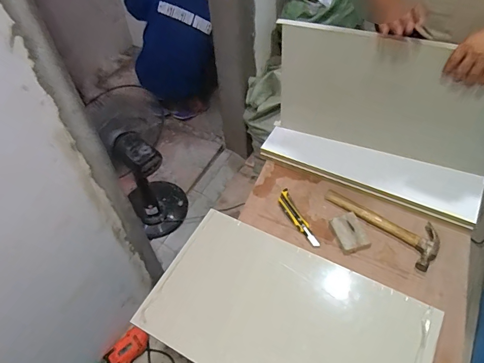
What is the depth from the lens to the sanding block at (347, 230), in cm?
102.6
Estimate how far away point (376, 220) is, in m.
1.034
